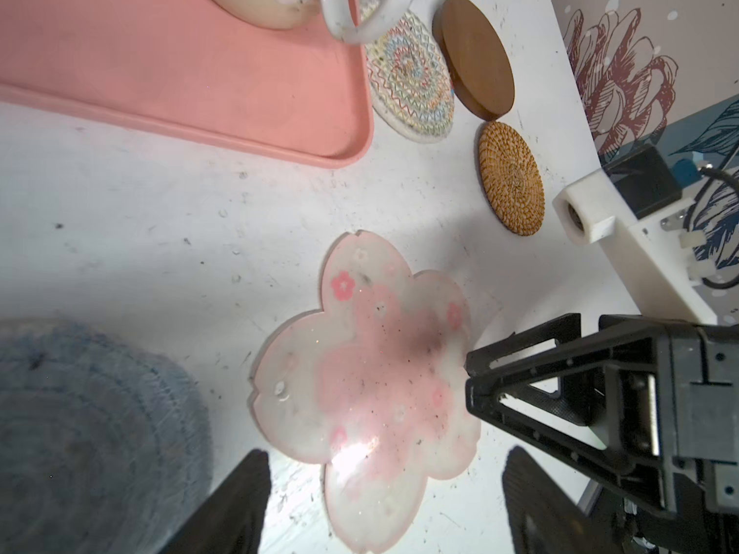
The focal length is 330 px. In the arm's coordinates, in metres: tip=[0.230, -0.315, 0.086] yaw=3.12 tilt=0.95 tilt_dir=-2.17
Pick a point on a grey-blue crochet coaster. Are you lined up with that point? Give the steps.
Grey-blue crochet coaster: pixel (66, 432)
Going straight down, the gripper lands at: (281, 432)
Gap right in the picture ≈ -0.073 m
Gap up in the picture ≈ 0.007 m
Picture right, in the arm's axes = (cos(yaw), sin(yaw)) = (cos(3.12), sin(3.12)) = (-1.000, 0.022)
Picture up, in the arm's axes = (-sin(yaw), cos(yaw)) = (-0.022, -1.000)
Move = gap right · picture right + gap up · picture up = -0.073 · (-1.000, 0.022) + 0.007 · (-0.022, -1.000) = (0.073, -0.009) m
Target = tip + move = (0.230, -0.315) + (0.073, -0.009) = (0.303, -0.324) m
Length of the move = √(0.073² + (-0.009)²) = 0.074 m
Lined up (within 0.02 m)? 0.074 ≥ 0.02, so no
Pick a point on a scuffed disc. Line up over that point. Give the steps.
Scuffed disc: pixel (408, 70)
Going straight down, the gripper lands at: (281, 432)
Gap right in the picture ≈ 0.073 m
Gap up in the picture ≈ 0.230 m
Picture right, in the arm's axes = (cos(yaw), sin(yaw)) = (cos(3.12), sin(3.12)) = (-1.000, 0.022)
Picture up, in the arm's axes = (-sin(yaw), cos(yaw)) = (-0.022, -1.000)
Move = gap right · picture right + gap up · picture up = 0.073 · (-1.000, 0.022) + 0.230 · (-0.022, -1.000) = (-0.078, -0.228) m
Target = tip + move = (0.230, -0.315) + (-0.078, -0.228) = (0.152, -0.543) m
Length of the move = √((-0.078)² + (-0.228)²) = 0.241 m
Lined up already (within 0.02 m)? 0.241 ≥ 0.02, so no
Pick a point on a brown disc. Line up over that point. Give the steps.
Brown disc: pixel (511, 180)
Going straight down, the gripper lands at: (281, 432)
Gap right in the picture ≈ 0.205 m
Gap up in the picture ≈ 0.190 m
Picture right, in the arm's axes = (cos(yaw), sin(yaw)) = (cos(3.12), sin(3.12)) = (-1.000, 0.022)
Picture up, in the arm's axes = (-sin(yaw), cos(yaw)) = (-0.022, -1.000)
Move = gap right · picture right + gap up · picture up = 0.205 · (-1.000, 0.022) + 0.190 · (-0.022, -1.000) = (-0.209, -0.185) m
Target = tip + move = (0.230, -0.315) + (-0.209, -0.185) = (0.021, -0.500) m
Length of the move = √((-0.209)² + (-0.185)²) = 0.279 m
Lined up already (within 0.02 m)? 0.279 ≥ 0.02, so no
